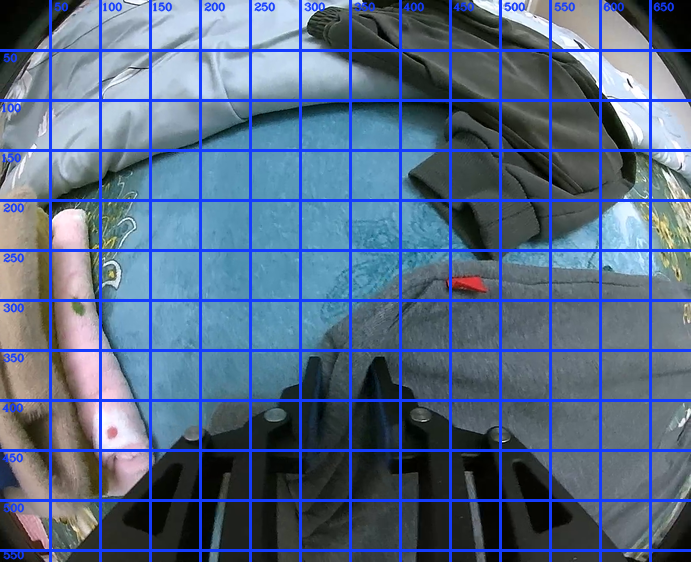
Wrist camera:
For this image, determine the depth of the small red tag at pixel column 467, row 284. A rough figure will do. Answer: 111 millimetres
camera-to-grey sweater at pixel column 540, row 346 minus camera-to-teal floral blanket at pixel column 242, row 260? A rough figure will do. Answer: -34 millimetres
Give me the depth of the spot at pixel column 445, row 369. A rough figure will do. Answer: 105 millimetres
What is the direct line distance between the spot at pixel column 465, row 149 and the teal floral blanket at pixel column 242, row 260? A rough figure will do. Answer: 144 millimetres
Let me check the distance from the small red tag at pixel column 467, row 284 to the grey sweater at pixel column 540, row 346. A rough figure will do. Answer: 51 millimetres
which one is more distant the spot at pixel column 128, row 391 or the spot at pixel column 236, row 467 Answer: The spot at pixel column 128, row 391
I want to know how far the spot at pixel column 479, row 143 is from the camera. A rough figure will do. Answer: 123 millimetres
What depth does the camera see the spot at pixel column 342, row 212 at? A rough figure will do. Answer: 139 millimetres
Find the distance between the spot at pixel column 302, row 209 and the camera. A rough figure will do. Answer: 141 millimetres
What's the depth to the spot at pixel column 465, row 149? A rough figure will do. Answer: 128 millimetres
